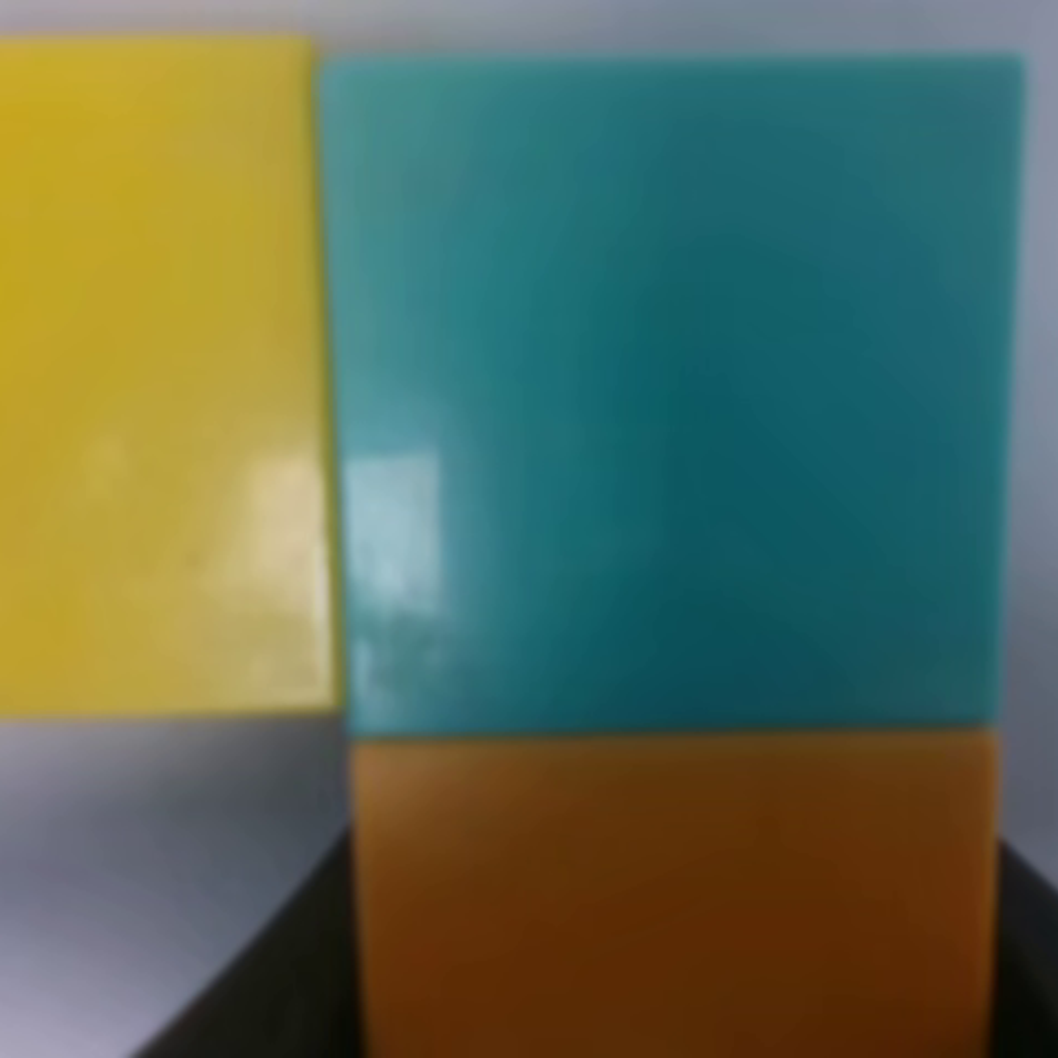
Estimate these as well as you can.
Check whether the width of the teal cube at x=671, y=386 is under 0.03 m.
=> No.
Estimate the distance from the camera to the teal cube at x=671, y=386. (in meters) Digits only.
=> 0.088
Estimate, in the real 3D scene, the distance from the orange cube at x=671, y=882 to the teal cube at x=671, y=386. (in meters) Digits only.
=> 0.035
